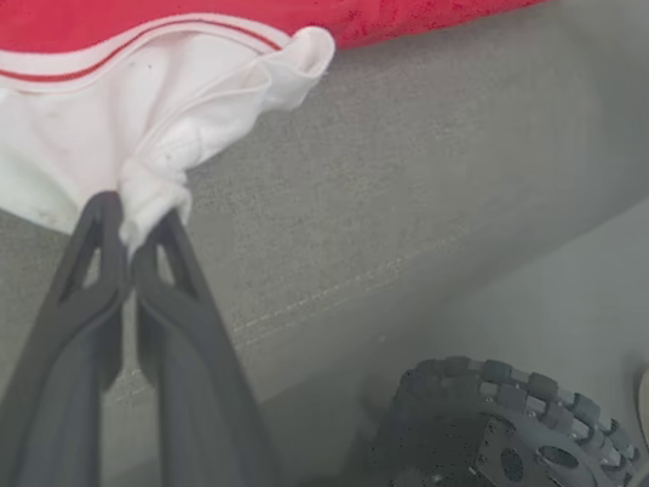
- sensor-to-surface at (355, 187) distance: 27.9 centimetres.
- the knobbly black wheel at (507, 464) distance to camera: 54.1 centimetres.
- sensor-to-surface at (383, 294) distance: 28.6 centimetres.
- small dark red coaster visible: No.
